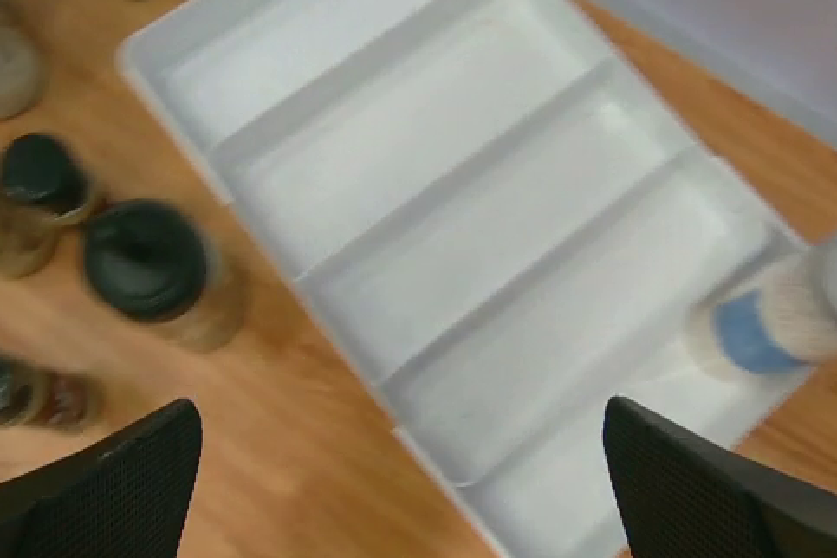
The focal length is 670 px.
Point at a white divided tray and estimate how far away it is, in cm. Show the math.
Pixel: (503, 226)
Opposite edges: (330, 335), (636, 75)
Size in pixels = √((636 − 330)² + (335 − 75)²) = 402 px
Actual size ≈ 26.6 cm
Depth = focal length × actual size / size in pixels = 670 × 26.6 / 402 = 44.3 cm
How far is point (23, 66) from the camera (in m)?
0.44
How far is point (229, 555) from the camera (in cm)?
41.2
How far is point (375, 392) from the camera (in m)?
0.41
